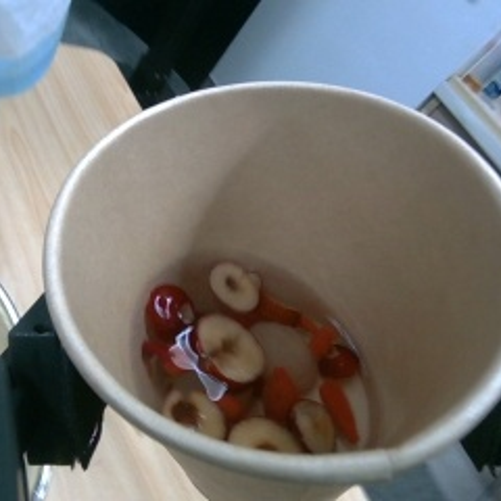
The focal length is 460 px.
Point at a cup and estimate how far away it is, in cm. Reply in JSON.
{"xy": [297, 180], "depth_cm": 11.6}
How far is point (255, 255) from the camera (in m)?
0.14
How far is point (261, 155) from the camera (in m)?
0.11
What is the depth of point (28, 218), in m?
0.41
